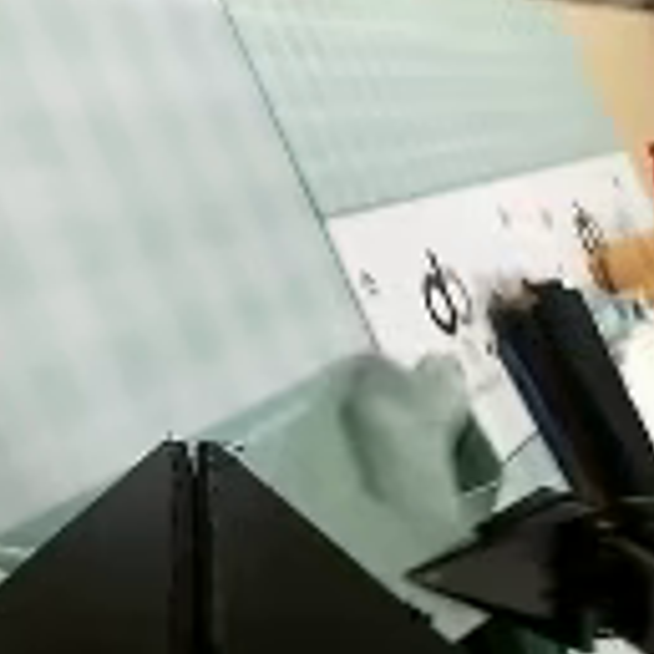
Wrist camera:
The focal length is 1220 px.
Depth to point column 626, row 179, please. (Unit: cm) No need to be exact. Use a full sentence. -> The camera is separated from point column 626, row 179 by 185 cm.
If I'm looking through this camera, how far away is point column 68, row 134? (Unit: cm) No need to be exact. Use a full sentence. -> From where the picture was taken, point column 68, row 134 is about 78 cm away.
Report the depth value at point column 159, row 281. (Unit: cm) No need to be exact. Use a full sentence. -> Point column 159, row 281 is at a depth of 80 cm.
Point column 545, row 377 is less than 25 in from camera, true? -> no
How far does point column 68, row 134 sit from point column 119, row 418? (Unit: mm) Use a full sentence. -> The estimated distance from point column 68, row 134 to point column 119, row 418 is 194 mm.
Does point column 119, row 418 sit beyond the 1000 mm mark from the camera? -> no
